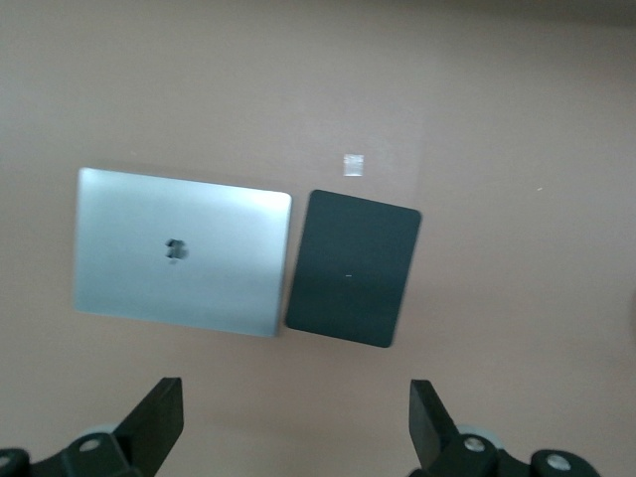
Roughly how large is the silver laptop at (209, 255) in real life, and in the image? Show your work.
Actual span ≈ 30.5 cm
Opposite edges: (75, 239), (283, 265)
Span in the image = sqrt((283 - 75)^2 + (265 - 239)^2) = 210 px
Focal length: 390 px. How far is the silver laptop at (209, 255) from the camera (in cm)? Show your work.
Distance = focal length * actual span / span in the image = 390 * 30.5 / 210 = 56.6 cm
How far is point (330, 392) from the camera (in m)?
0.578
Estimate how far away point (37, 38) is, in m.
0.536
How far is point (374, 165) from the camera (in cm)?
54.1
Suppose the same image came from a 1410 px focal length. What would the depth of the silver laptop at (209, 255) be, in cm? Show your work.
Distance = focal length * actual span / span in the image = 1410 * 30.5 / 210 = 204.8 cm
